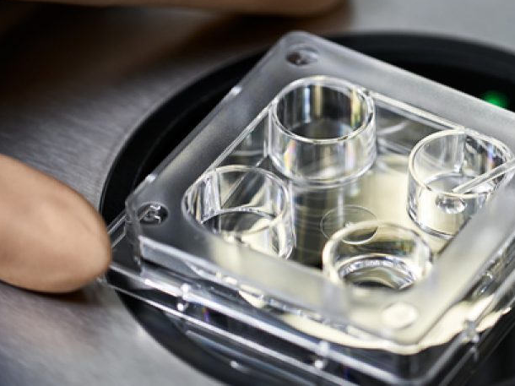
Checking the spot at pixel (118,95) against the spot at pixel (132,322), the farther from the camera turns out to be the spot at pixel (118,95).
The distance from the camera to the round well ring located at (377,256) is 305 mm.
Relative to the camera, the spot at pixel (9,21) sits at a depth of 352 mm.
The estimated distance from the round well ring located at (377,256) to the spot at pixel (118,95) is 67 mm.
